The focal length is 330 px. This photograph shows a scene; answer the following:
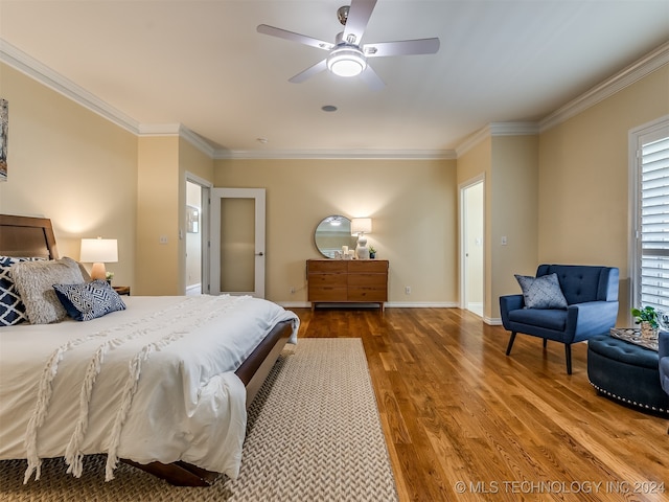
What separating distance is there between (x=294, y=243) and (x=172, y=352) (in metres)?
4.33

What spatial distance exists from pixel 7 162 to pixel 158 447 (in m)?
2.83

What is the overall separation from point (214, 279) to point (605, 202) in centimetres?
540

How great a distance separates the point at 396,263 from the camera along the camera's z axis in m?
5.70

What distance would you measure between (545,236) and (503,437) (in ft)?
10.8

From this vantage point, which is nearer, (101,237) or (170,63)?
(170,63)

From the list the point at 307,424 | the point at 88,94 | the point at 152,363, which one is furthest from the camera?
the point at 88,94

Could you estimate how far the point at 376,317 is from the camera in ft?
16.4

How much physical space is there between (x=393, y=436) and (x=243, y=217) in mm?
4648

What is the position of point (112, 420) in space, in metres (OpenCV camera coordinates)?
(-0.92, 0.71, 1.37)

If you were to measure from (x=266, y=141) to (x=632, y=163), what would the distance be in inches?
175

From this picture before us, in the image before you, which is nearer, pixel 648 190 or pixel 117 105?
pixel 648 190

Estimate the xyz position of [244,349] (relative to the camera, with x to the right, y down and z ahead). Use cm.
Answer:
(-54, 59, 197)

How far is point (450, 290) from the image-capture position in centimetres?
568

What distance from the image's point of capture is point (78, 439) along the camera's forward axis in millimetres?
1360

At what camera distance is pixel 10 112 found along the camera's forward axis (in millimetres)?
2736

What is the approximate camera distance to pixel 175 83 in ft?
10.9

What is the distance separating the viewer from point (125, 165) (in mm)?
4238

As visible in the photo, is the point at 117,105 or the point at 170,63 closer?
the point at 170,63

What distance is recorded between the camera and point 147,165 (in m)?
4.50

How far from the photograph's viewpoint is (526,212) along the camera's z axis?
14.5 feet

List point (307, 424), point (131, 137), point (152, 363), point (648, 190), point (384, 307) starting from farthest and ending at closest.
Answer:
point (384, 307) > point (131, 137) > point (648, 190) > point (307, 424) > point (152, 363)

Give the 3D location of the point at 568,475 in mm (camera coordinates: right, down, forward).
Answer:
(1087, 1044, 1538)
